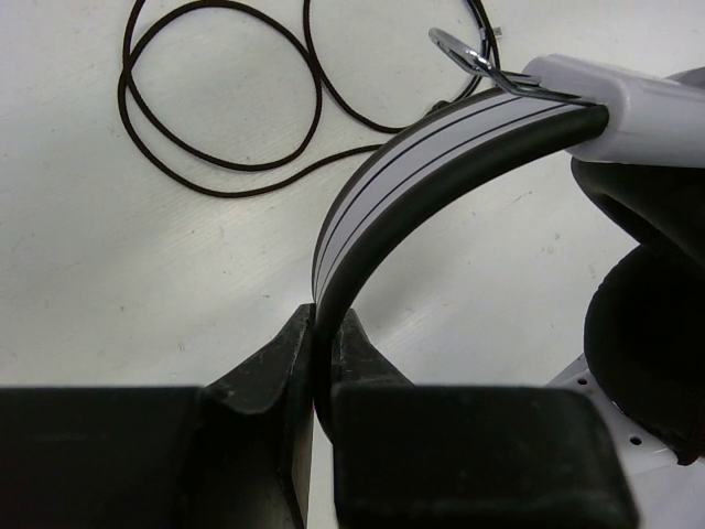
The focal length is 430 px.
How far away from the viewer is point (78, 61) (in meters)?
0.276

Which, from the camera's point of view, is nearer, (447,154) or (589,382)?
(447,154)

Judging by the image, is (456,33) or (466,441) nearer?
(466,441)

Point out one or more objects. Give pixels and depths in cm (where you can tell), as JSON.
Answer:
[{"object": "thin black cord", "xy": [221, 99]}, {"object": "grey-and-black striped headband", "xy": [386, 187], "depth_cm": 10.9}]

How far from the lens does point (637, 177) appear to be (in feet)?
0.371

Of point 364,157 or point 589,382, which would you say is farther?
point 364,157

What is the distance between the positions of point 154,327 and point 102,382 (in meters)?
0.047

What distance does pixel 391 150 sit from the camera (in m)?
0.117

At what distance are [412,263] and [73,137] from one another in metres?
0.254

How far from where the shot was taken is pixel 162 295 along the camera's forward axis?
29.0 centimetres

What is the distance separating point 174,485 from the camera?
34 millimetres

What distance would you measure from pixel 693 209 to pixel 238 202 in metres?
0.260

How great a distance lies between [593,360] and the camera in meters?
0.182

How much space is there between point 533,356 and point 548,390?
1.270 ft

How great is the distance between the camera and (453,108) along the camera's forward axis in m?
0.112

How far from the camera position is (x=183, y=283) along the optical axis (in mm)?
294

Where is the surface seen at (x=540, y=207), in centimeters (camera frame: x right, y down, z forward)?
(17.7, -5.5, 38.8)

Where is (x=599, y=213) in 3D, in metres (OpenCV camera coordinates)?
(0.244, -0.053, 0.410)
